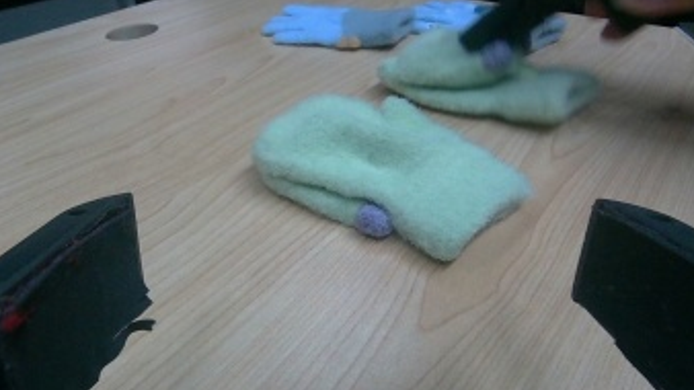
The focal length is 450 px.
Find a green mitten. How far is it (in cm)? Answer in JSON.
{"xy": [350, 159], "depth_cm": 19.9}
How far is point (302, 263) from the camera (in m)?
0.176
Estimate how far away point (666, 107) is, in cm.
26.1
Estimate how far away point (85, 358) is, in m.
0.072
